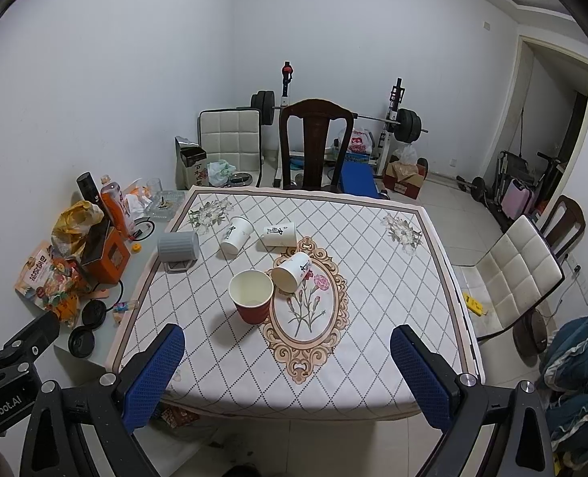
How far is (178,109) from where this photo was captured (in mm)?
1144

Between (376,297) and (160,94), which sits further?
(160,94)

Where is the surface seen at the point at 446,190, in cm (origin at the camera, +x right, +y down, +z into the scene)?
(183.2, -60.2, 253.6)

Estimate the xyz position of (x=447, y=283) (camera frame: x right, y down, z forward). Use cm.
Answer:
(46.7, 12.9, 63.9)

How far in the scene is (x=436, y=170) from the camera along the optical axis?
2.600 meters

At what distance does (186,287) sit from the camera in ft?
1.923

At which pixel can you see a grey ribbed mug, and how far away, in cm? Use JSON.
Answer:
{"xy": [179, 246], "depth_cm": 59.6}

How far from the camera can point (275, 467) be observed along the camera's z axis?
2.365 feet

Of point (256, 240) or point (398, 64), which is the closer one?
point (256, 240)

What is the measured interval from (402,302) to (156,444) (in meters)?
0.797

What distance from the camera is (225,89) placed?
71.12 inches

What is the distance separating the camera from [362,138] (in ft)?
6.934

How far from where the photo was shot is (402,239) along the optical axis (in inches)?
30.12

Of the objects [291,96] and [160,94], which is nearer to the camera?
[160,94]

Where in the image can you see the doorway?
(546, 115)

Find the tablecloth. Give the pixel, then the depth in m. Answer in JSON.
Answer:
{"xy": [389, 312], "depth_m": 0.570}

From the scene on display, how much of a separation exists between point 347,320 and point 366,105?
230.2 centimetres

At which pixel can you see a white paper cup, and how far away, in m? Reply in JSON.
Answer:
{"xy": [291, 272], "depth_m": 0.557}

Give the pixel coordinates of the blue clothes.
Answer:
(582, 352)

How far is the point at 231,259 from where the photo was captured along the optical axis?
2.183 feet

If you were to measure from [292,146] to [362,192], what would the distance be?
42.75 inches

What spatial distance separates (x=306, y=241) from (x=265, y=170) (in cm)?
188.8
